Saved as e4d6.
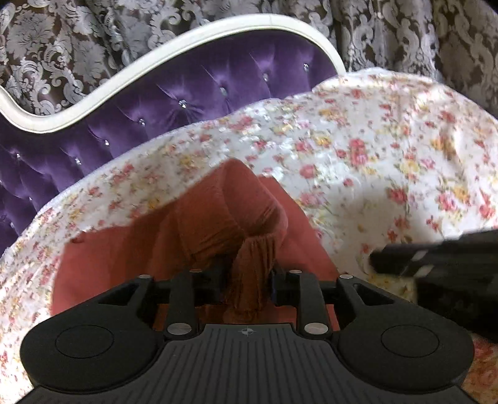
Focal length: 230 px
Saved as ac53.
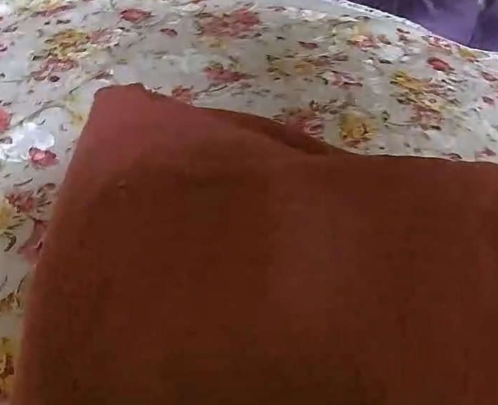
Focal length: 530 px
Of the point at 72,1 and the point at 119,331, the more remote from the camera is the point at 72,1.
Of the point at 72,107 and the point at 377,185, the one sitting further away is the point at 72,107.
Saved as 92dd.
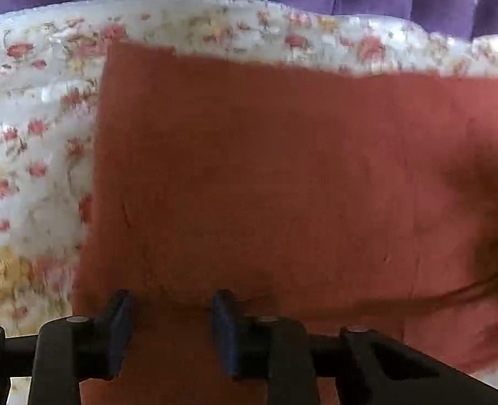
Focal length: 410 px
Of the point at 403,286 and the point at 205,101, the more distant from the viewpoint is the point at 205,101.
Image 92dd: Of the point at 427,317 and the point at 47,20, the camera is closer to the point at 427,317.
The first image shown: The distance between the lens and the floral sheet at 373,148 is 271mm.
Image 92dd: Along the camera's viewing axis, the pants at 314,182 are 206mm out.
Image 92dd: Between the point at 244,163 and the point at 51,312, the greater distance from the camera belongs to the point at 244,163.
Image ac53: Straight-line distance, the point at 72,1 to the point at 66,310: 332mm.
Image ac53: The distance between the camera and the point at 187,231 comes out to 174mm.
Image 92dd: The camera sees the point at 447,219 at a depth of 205mm.
